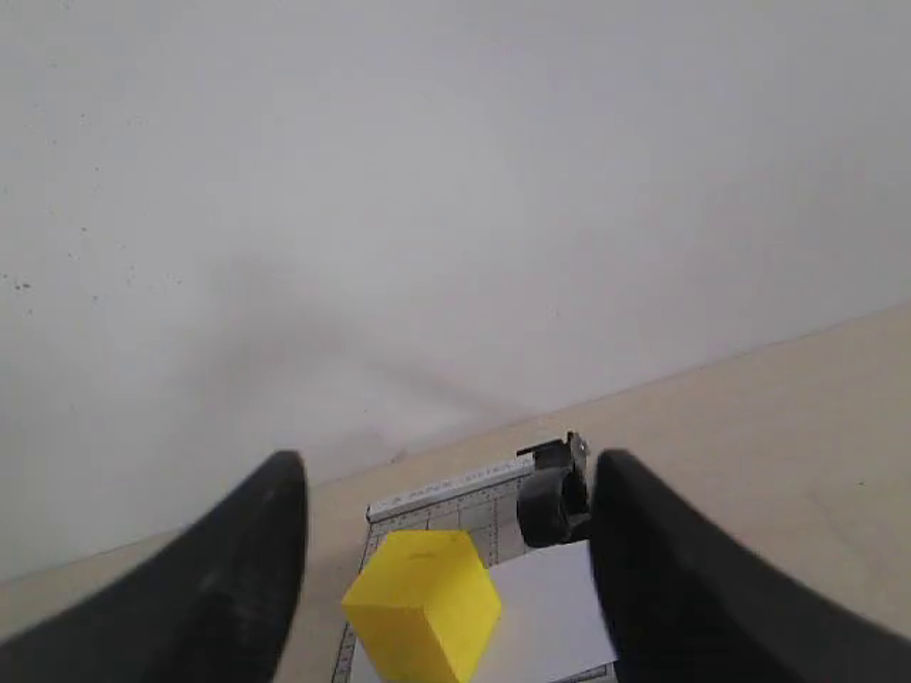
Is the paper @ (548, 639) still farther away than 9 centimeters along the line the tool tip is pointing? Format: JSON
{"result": true}

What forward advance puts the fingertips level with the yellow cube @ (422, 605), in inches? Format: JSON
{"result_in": 8.0}

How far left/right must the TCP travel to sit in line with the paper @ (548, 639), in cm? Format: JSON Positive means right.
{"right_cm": 5.7}

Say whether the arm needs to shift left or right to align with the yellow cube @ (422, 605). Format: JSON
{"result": "left"}

